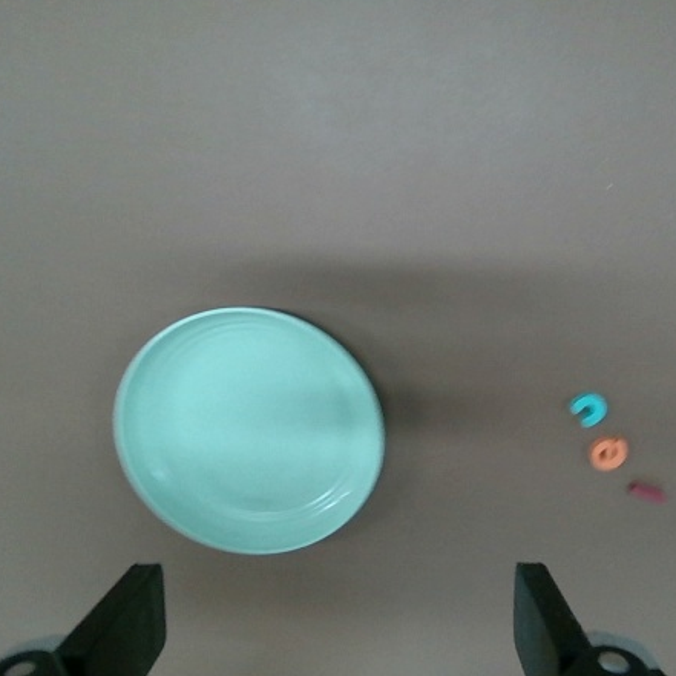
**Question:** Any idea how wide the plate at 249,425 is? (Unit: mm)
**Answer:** 199 millimeters

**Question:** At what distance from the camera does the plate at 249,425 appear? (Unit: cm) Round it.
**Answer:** 46 centimeters

